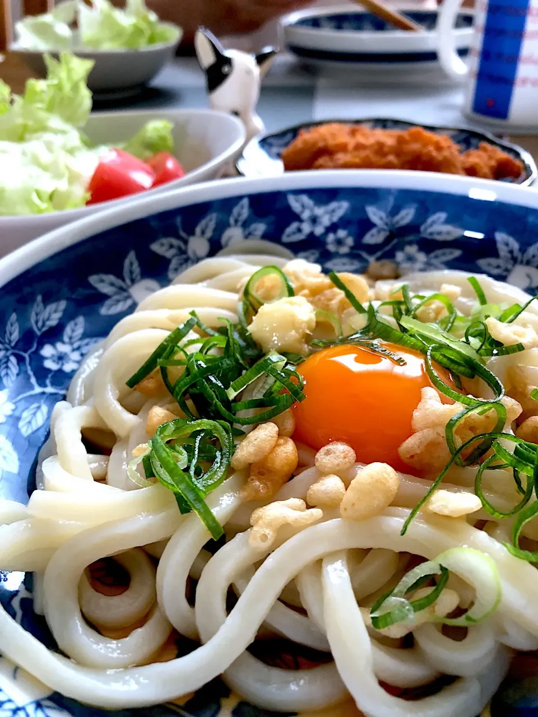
viewer distance to the white ceramic salad bowl @ <112, 64>: 69.9 cm.
length estimate for the blue floral dish @ <367, 38>: 14.6 cm.
depth order the black and white dog figurine @ <233, 78> vs the blue floral dish @ <367, 38> - farther: The blue floral dish.
the black and white dog figurine @ <233, 78> tip-to-tip length: 7.3 cm.
est. length of the fried chicken piece @ <394, 153>: 11.9 cm.
